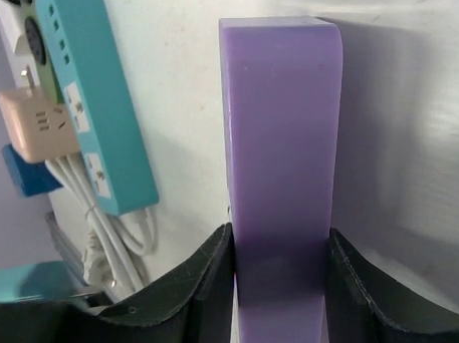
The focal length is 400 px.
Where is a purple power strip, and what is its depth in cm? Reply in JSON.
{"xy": [280, 62], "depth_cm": 10.1}
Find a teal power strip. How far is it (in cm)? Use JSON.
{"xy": [70, 8], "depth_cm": 24.9}
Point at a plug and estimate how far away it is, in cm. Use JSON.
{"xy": [39, 125], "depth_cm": 34.3}
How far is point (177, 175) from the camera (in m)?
0.260
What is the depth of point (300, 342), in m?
0.147
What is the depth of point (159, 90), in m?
0.243
